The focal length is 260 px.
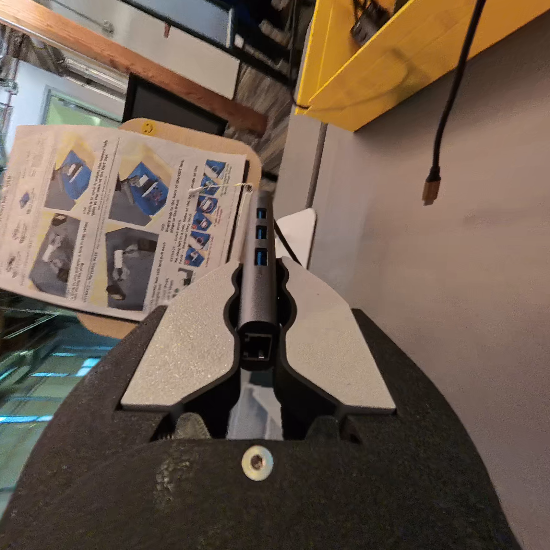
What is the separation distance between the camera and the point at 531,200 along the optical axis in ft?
0.72

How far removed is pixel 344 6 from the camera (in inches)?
16.52

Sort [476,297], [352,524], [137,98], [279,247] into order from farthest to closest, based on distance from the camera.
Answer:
[137,98] > [279,247] > [476,297] > [352,524]

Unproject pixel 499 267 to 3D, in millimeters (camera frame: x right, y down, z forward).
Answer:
(185, -6, 227)

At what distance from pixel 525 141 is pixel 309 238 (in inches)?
11.34

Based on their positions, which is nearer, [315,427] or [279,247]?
[315,427]

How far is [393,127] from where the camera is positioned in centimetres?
36.0

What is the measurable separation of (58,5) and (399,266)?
230.85 inches

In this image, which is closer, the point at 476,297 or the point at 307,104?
the point at 476,297

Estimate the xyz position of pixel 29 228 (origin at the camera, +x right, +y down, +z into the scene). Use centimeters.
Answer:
(-39.9, -7.5, 40.4)

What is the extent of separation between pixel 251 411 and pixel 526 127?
423 millimetres

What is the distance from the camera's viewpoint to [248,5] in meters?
2.24

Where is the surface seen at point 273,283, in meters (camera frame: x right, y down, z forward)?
(-0.001, 0.003, 0.100)

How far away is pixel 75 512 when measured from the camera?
4.0cm

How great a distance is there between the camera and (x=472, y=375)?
227mm

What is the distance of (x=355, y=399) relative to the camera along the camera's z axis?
0.215ft

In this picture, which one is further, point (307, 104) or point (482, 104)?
point (307, 104)

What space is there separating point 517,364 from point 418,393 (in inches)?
7.91

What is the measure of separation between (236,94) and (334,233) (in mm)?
5489

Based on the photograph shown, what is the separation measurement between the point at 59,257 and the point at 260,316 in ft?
1.47

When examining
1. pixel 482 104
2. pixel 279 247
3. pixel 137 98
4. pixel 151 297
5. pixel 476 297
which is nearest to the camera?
pixel 476 297

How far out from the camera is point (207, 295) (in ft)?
0.32

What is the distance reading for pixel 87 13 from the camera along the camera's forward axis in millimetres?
3693
